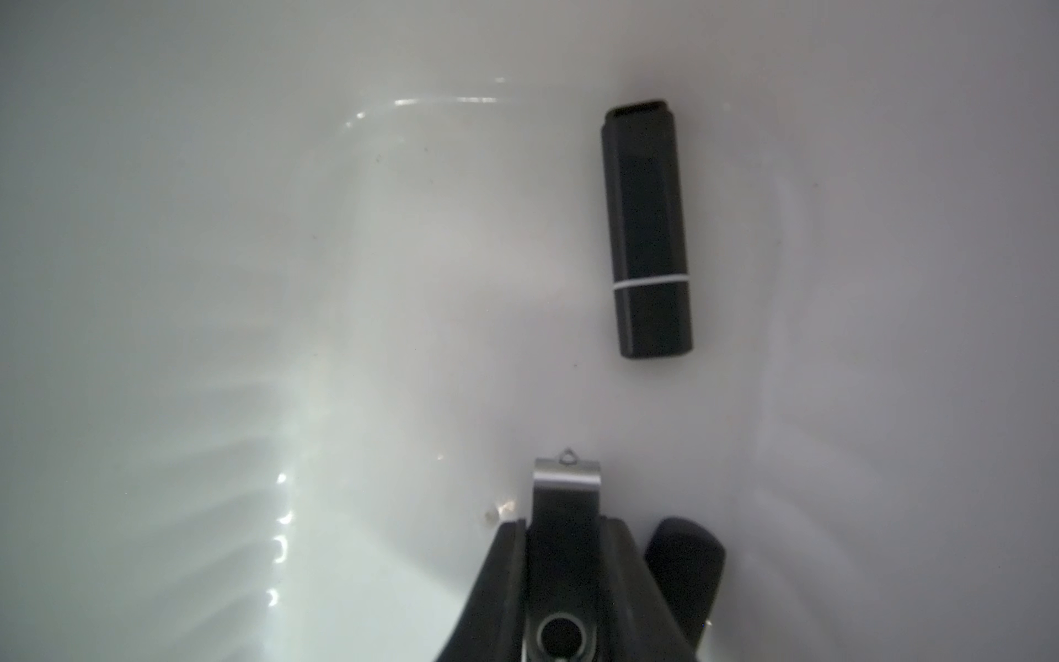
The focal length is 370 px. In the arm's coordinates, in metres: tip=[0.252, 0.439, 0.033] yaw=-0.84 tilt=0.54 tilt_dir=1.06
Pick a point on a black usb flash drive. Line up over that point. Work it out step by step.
Black usb flash drive: pixel (566, 486)
Where the gripper would land: (563, 547)
Error right in the image ≈ 0.002 m
Error up in the image ≈ 0.016 m
Image right, in the arm's axes = (cos(yaw), sin(yaw)) = (cos(-0.84), sin(-0.84)) = (0.667, -0.745)
Image up, in the arm's axes = (-sin(yaw), cos(yaw)) = (0.745, 0.667)
Move = error right × image right + error up × image up = 0.002 × (0.667, -0.745) + 0.016 × (0.745, 0.667) = (0.013, 0.009) m
New position = tip + move = (0.252, 0.439) + (0.013, 0.009) = (0.265, 0.448) m
Distance to move = √(0.013² + 0.009²) = 0.016 m
Lined up before moving (within 0.02 m)? 0.016 < 0.02, so yes
